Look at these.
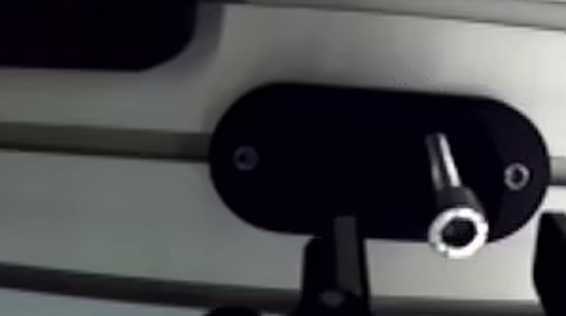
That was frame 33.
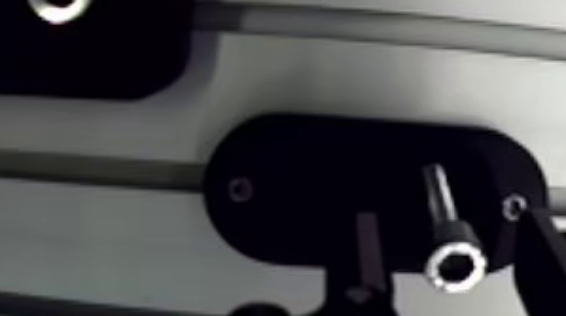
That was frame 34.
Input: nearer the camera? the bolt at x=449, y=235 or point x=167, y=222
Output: The bolt at x=449, y=235
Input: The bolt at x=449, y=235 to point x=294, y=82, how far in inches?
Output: 2.8 in
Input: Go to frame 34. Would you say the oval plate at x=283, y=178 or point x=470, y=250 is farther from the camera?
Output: The oval plate at x=283, y=178
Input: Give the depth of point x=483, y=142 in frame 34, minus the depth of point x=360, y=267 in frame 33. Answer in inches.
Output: 2.5 in
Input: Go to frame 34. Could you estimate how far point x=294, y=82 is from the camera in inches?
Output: 8.6 in
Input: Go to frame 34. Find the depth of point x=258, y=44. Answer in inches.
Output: 8.6 in
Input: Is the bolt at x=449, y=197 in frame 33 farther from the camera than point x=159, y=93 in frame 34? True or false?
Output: False
